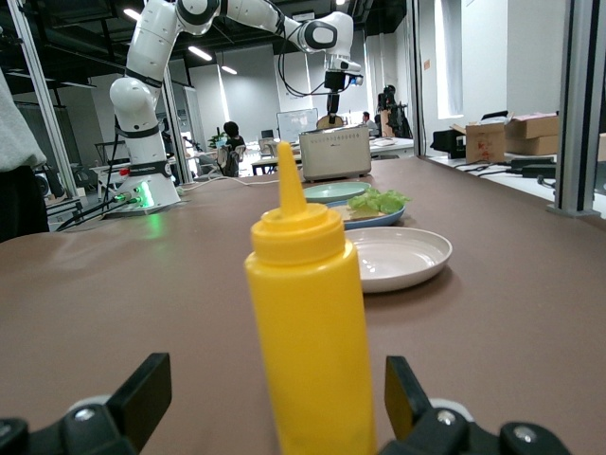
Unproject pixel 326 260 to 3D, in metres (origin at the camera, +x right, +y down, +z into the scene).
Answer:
(0.008, 0.011, 0.135)

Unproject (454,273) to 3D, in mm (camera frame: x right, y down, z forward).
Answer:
(178, 53, 436)

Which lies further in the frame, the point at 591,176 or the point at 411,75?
the point at 411,75

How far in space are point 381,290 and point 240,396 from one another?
0.19 metres

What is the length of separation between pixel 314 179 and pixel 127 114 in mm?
641

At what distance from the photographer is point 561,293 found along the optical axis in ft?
1.18

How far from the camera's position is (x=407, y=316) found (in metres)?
0.35

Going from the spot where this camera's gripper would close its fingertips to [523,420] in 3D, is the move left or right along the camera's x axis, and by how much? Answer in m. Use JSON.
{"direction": "right", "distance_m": 0.143}

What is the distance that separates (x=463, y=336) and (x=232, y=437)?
0.20 m

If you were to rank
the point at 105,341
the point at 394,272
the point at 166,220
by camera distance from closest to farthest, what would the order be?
the point at 105,341, the point at 394,272, the point at 166,220

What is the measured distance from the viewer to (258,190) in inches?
51.33

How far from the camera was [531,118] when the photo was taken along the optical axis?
1353 mm

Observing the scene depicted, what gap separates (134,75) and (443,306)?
40.81 inches

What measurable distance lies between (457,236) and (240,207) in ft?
2.03

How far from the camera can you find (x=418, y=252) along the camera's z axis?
0.49m

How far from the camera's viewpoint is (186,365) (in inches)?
12.61

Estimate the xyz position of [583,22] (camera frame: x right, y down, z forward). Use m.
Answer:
(0.399, -0.296, 0.523)

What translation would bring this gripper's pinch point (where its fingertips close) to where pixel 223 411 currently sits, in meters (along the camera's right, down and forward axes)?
(-0.047, 0.070, 0.094)

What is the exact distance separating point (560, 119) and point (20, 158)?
1272mm

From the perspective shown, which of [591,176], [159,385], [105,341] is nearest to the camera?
[159,385]

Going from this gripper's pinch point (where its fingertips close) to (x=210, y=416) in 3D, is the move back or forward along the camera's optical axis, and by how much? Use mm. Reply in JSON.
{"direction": "forward", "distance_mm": 92}

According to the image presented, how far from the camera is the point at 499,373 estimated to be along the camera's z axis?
0.26m

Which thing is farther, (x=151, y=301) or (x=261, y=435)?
(x=151, y=301)

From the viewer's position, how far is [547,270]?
1.350 feet

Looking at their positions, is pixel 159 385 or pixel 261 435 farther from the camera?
pixel 261 435

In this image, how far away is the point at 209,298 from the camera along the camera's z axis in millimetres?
456

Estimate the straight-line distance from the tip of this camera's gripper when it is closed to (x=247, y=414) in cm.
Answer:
11.7
